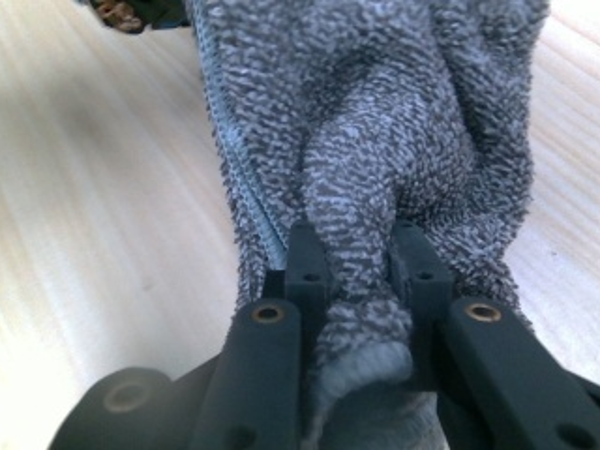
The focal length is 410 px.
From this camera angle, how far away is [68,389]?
17.2cm

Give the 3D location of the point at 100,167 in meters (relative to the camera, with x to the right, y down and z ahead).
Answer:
(-0.104, -0.030, 0.215)

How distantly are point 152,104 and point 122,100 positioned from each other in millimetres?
21

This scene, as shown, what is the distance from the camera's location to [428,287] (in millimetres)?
72

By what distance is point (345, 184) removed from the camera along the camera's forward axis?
88 mm

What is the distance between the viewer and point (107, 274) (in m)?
0.19

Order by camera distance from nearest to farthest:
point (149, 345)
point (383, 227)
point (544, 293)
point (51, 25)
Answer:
point (383, 227)
point (544, 293)
point (149, 345)
point (51, 25)

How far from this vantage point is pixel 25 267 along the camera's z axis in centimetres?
20.2

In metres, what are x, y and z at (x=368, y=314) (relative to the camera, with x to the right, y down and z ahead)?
(0.012, 0.016, 0.074)

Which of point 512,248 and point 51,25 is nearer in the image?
point 512,248

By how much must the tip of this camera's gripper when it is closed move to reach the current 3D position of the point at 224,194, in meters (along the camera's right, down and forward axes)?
(-0.048, -0.021, 0.078)

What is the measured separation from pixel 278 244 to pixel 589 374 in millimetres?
115

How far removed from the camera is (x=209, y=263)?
178mm

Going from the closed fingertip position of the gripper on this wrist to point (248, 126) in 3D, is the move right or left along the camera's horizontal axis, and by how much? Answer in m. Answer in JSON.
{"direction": "left", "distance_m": 0.024}

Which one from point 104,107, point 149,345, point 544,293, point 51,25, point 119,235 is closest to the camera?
point 544,293

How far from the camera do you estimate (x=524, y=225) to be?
0.15 metres

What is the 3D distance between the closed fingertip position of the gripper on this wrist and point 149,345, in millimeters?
105

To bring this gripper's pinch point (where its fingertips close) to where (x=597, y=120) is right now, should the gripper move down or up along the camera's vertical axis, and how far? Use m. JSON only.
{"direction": "up", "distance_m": 0.049}

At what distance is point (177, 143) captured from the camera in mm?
209

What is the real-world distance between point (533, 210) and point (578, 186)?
0.065 ft

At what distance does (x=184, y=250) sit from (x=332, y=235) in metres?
0.11

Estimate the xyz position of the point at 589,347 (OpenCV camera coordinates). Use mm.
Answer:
(97, 41, 132)

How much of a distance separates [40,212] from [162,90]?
9.0 cm

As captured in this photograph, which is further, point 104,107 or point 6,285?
point 104,107

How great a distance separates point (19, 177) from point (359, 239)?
221 millimetres

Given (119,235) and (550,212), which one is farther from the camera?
(119,235)

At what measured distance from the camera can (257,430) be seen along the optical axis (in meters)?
0.05
